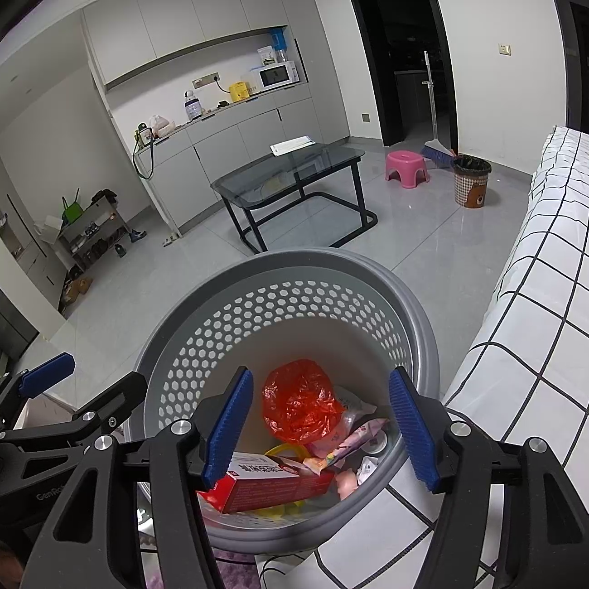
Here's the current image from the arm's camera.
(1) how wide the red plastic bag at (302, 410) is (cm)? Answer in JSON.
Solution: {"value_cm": 9.3}
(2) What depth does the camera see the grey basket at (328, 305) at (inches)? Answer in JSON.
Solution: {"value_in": 11.8}
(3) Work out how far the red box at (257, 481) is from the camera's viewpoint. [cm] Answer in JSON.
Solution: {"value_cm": 18.9}
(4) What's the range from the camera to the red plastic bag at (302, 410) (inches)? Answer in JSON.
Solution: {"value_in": 12.7}
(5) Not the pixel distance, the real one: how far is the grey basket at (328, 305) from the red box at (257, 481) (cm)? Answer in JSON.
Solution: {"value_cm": 18.9}
